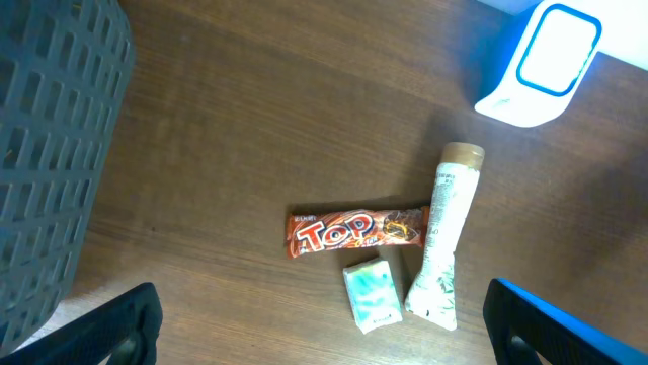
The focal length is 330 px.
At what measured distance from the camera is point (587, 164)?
46.1 centimetres

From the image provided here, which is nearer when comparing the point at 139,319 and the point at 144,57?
the point at 139,319

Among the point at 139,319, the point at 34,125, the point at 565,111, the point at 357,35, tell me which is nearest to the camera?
the point at 139,319

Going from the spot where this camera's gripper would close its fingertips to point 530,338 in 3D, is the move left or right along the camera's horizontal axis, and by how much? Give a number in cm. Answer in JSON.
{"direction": "right", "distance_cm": 4.8}

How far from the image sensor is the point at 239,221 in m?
0.387

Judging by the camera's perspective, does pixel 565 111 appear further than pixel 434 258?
Yes

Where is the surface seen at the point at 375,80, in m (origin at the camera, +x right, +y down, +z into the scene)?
(0.062, -0.130, 0.413)

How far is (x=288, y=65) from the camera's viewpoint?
39.6cm

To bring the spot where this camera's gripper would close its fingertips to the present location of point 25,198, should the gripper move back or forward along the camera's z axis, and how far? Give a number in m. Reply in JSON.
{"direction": "forward", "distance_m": 0.143}

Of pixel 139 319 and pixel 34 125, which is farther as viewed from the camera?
pixel 34 125

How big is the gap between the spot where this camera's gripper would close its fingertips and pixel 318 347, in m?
0.349

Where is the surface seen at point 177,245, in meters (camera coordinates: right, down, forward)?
(-0.170, 0.071, 0.377)

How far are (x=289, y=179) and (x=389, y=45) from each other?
0.212 meters

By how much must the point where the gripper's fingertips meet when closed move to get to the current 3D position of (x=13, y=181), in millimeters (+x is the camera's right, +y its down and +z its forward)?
(-209, -35, 124)

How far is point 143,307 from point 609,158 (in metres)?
0.597

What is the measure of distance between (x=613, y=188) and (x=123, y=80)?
0.653 meters

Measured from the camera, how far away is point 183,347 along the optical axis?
377mm

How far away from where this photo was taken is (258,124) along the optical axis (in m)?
0.391

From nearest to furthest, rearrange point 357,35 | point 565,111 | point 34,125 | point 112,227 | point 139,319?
point 139,319, point 34,125, point 112,227, point 357,35, point 565,111

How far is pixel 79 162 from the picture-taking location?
1.010ft

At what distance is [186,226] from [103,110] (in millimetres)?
148

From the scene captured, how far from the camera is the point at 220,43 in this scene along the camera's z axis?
0.384 m

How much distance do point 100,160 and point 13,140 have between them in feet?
0.485

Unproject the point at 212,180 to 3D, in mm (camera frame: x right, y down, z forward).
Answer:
(-132, -3, 383)

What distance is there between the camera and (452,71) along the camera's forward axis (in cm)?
42.8

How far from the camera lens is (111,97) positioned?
0.338 m

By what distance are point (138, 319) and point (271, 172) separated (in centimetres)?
31.3
